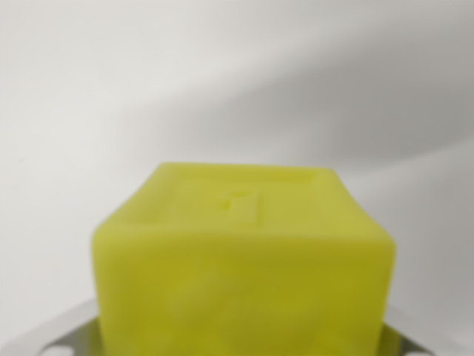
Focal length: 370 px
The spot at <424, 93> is zero centimetres above the table.
